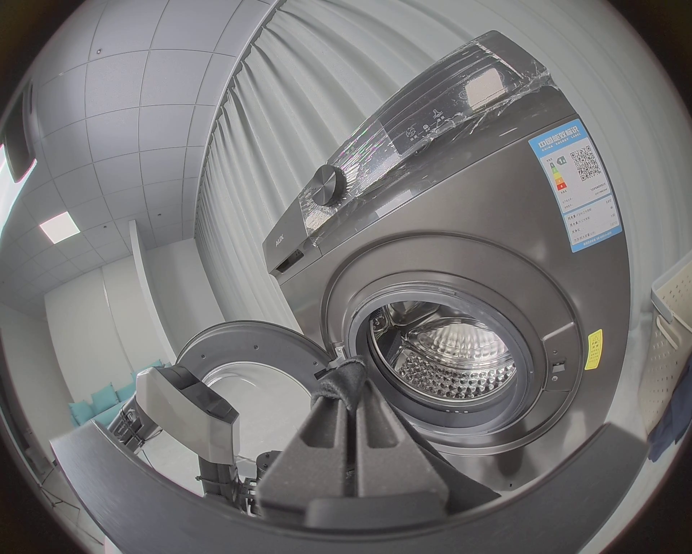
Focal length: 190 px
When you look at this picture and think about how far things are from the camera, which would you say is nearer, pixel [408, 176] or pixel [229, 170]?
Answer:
Pixel [408, 176].
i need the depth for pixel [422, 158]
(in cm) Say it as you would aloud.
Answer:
Seventeen centimetres.
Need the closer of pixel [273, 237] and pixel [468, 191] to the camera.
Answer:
Pixel [468, 191].
